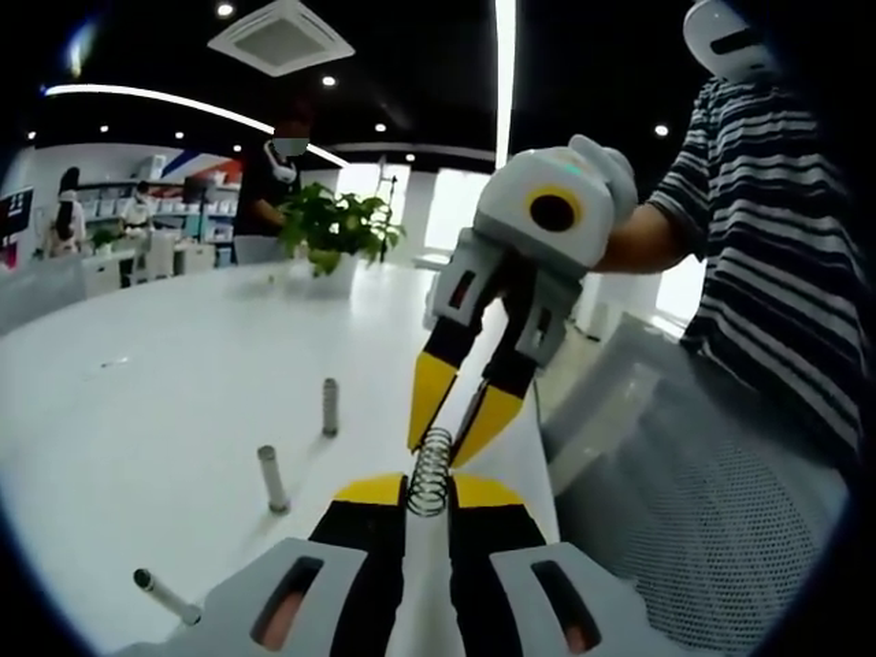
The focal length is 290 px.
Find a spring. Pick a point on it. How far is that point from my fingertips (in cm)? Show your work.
Where the fingertips would meet: pixel (440, 475), depth ~ 11.6 cm
Spring: pixel (430, 470), depth ~ 11.3 cm
Ahead = object depth - fingertip depth = 11.3 - 11.6 = -0.3 cm
Right of the fingertips ~ -0.4 cm
Down from the fingertips ~ -0.4 cm
Total distance = sqrt(ahead**2 + right**2 + down**2) = sqrt((-0.3)**2 + (-0.4)**2 + (-0.4)**2) = 0.6 cm
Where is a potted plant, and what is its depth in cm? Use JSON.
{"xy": [337, 226], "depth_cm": 72.6}
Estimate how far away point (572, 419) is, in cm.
30.7
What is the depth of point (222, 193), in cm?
319.5
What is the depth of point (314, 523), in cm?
15.8
